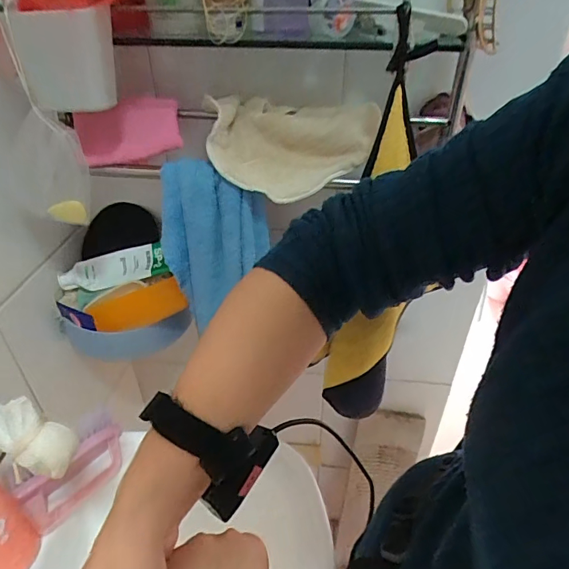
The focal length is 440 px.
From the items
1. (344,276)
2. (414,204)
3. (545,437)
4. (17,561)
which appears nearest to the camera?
(545,437)

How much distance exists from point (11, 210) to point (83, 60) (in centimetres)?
20.7

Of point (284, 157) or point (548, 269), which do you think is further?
point (284, 157)

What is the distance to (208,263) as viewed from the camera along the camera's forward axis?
556mm

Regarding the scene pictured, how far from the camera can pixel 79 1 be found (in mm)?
465

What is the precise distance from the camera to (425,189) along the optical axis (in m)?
0.27

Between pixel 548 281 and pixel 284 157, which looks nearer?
pixel 548 281

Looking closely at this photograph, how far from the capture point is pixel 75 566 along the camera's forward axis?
1.707 ft

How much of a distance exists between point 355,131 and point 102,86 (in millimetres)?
291

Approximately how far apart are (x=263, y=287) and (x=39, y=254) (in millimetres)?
461

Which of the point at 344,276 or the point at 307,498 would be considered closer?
the point at 344,276

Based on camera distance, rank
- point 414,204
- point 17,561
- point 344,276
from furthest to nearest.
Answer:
point 17,561
point 344,276
point 414,204

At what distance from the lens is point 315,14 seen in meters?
0.42

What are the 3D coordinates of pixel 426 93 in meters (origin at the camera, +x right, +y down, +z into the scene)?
(0.172, -0.232, 0.535)

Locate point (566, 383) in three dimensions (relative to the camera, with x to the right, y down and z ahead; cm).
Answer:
(15.0, 5.2, 23.4)

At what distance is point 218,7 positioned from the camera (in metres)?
0.43

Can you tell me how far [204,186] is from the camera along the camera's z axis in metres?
0.51

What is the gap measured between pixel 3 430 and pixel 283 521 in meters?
0.30

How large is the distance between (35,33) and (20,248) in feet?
0.95

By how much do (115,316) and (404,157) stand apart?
453mm

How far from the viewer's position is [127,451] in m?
0.58

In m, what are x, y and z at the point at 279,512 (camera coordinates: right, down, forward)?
(-0.005, 0.248, 0.480)

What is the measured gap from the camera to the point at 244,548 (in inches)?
12.22
